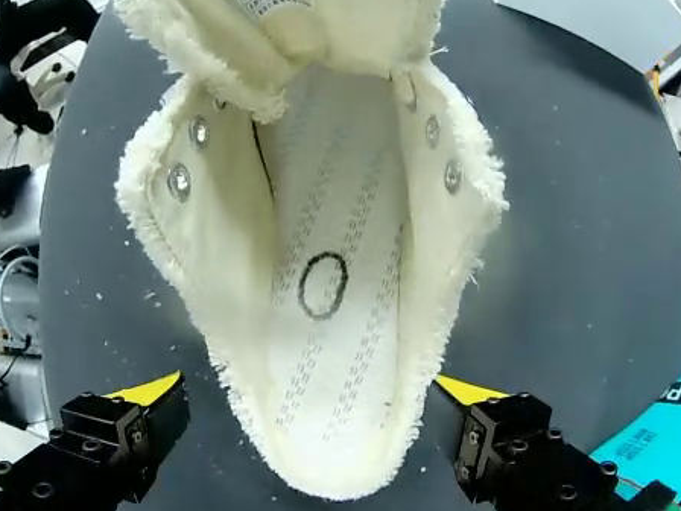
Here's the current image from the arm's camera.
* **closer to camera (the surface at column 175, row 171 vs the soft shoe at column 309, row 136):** surface at column 175, row 171
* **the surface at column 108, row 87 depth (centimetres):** 17.2
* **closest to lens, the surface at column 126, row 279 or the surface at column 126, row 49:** surface at column 126, row 279
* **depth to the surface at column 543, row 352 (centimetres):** 16.7
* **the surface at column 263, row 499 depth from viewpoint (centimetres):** 13.9
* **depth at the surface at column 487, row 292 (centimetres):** 17.0
